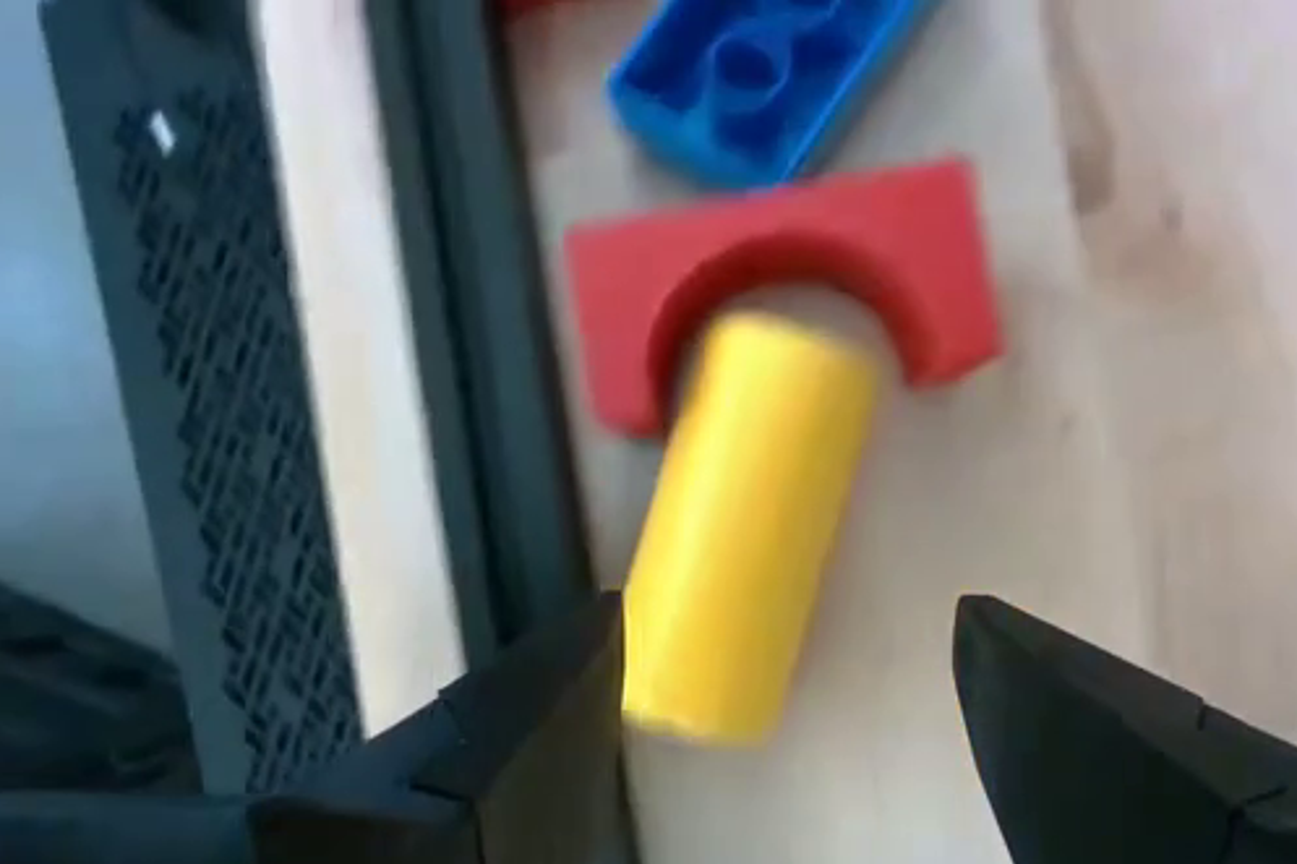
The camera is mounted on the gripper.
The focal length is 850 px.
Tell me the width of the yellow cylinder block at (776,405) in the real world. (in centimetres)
2.8cm
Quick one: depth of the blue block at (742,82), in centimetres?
13.3cm
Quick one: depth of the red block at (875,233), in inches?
4.8in
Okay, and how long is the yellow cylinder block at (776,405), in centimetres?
6.1cm
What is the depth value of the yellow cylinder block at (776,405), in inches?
4.8in
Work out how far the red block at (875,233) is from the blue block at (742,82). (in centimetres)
3.5cm
